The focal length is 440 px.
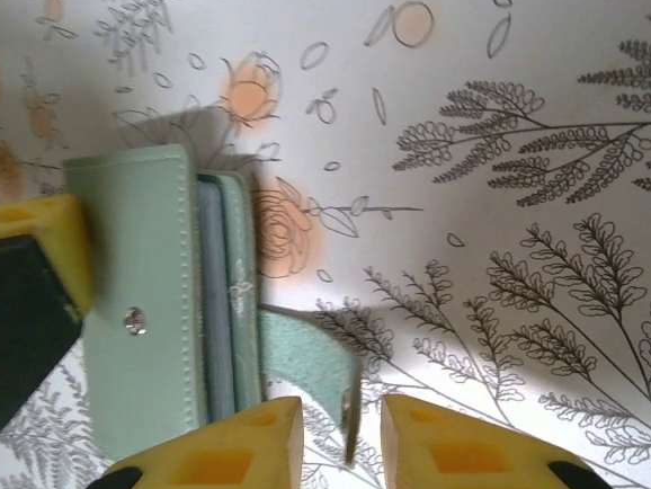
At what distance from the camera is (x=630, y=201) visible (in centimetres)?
8.2

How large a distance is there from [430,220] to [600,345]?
4.5 centimetres

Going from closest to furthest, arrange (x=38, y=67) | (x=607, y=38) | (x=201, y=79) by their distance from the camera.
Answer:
(x=607, y=38) < (x=201, y=79) < (x=38, y=67)

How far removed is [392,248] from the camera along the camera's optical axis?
109 millimetres

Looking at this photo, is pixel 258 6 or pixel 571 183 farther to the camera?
pixel 258 6

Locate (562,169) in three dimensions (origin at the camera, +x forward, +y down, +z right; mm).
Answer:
(87, -15, 48)

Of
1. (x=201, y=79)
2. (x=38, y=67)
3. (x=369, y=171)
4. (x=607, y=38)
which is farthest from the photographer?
(x=38, y=67)

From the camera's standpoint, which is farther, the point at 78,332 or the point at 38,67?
the point at 38,67

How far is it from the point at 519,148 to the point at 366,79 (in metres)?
0.038

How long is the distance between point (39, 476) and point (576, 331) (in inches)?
11.28

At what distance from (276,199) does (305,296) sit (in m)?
0.029

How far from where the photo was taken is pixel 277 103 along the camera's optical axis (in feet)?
0.385

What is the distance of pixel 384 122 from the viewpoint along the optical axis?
10.4 cm

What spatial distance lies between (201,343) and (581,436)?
0.097m

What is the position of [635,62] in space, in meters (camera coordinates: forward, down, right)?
(0.077, -0.033, 0.056)

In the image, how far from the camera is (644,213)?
81 mm

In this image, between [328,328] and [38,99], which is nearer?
[328,328]

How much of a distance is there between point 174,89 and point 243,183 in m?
0.041

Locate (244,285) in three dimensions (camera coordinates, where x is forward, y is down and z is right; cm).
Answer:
(12.7, 1.2, -2.3)

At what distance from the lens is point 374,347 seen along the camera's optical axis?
0.118 meters

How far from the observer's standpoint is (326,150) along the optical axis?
0.113m

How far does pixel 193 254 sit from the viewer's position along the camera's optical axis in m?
0.117

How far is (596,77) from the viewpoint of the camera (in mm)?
81
